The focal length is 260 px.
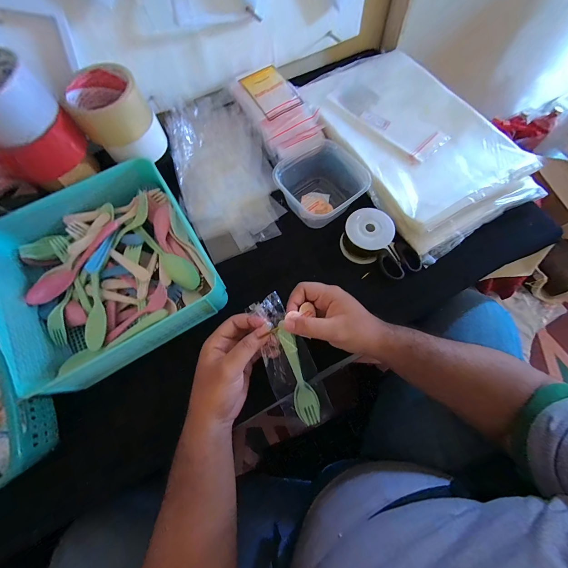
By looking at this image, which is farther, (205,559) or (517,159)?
(517,159)

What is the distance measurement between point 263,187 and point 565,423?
18.54 inches

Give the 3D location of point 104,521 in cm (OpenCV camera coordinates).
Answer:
(-23.8, 31.4, 35.0)

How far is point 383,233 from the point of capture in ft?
1.208

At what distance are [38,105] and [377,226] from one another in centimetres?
43.6

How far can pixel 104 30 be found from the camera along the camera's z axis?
0.357 meters

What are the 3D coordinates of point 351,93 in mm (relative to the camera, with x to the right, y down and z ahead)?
(120, -338, 470)

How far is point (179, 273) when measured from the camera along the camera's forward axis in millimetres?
362

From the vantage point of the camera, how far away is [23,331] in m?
0.331

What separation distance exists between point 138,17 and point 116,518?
678 mm

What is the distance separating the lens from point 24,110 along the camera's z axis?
29.1 cm

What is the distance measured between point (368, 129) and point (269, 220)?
0.757 ft

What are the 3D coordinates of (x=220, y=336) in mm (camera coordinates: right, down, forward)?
(-75, 62, 312)

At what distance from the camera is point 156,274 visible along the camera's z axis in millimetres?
365

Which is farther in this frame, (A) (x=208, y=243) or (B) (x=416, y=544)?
(A) (x=208, y=243)

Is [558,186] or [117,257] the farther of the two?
[558,186]

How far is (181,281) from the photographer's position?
0.361m

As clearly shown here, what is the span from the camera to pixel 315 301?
1.071ft

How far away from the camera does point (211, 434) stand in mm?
289

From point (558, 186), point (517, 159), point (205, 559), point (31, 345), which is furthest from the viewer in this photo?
point (558, 186)

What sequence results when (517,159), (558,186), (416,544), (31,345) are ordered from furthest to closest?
(558,186) > (517,159) > (31,345) > (416,544)

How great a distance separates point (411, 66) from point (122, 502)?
0.873 m

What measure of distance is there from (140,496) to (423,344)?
1.457 feet
